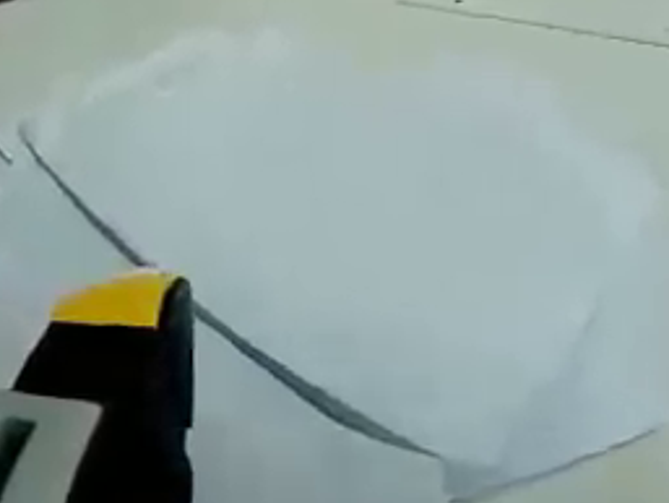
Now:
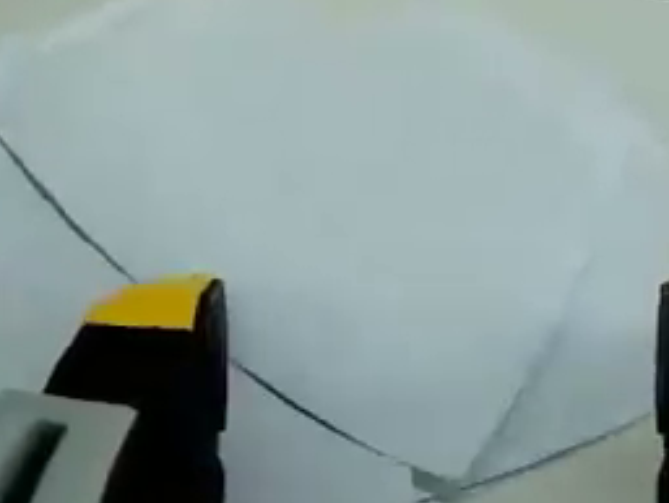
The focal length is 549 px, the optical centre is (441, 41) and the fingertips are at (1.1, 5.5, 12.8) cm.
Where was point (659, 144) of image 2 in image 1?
out of view
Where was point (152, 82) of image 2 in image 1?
[201, 132]
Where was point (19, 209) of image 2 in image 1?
[83, 246]
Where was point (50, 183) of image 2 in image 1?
[112, 222]
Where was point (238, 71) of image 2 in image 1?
[282, 124]
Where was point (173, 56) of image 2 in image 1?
[219, 107]
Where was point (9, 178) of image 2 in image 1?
[70, 217]
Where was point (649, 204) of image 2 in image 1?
[660, 248]
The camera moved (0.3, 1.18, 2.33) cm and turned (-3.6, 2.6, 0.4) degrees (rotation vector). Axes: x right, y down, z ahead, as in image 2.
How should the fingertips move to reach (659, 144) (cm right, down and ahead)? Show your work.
In image 1: out of view, so can't triangulate
Depth by eye: about 20.2 cm
Right of the camera: about 8.6 cm
Down from the camera: about 4.1 cm
From the fingertips = (right, down, depth) - fingertips = (8.6, 4.1, 20.2) - (1.1, 5.5, 12.8) = (7.5, -1.4, 7.4) cm
Between the fingers? no
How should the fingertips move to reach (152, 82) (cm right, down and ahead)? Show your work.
In image 1: (201, 132)
Lens distortion: too large to triangulate
Depth by eye: about 23.8 cm
Right of the camera: about -14.0 cm
Down from the camera: about 1.9 cm
From the fingertips = (right, down, depth) - fingertips = (-14.0, 1.9, 23.8) - (1.1, 5.5, 12.8) = (-15.1, -3.6, 11.0) cm
Between the fingers? no
